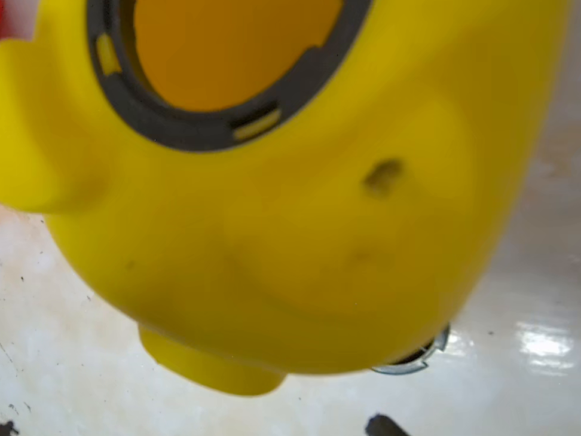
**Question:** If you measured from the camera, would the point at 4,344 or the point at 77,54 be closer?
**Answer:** the point at 77,54

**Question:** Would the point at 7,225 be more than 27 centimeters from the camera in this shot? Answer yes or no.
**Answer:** no

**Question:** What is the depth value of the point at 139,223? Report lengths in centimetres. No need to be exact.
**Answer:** approx. 6 centimeters

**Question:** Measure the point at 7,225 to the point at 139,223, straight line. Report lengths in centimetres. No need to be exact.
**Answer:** approx. 19 centimeters

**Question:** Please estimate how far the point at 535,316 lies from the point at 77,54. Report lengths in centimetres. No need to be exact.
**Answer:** approx. 15 centimeters

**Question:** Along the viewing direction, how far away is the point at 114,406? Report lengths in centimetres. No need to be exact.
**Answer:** approx. 20 centimeters

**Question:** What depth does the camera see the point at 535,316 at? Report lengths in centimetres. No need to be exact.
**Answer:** approx. 15 centimeters

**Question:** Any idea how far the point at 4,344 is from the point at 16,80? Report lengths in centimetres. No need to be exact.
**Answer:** approx. 23 centimeters

